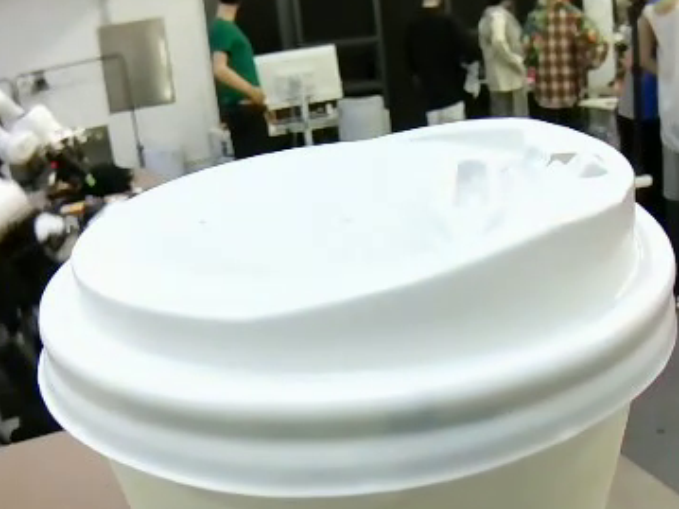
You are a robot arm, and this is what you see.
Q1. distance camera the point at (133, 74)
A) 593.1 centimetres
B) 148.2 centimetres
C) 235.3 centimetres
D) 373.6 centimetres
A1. A

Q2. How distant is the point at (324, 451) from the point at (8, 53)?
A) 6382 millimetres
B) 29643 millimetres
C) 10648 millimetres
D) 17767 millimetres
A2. A

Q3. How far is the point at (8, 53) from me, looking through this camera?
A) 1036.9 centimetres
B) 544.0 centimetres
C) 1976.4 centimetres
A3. B

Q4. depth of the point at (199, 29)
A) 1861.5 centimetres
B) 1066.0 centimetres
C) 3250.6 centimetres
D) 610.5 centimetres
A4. D

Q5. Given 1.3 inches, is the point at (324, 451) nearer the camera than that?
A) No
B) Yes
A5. A

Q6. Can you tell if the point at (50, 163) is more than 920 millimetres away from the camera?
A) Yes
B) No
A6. A

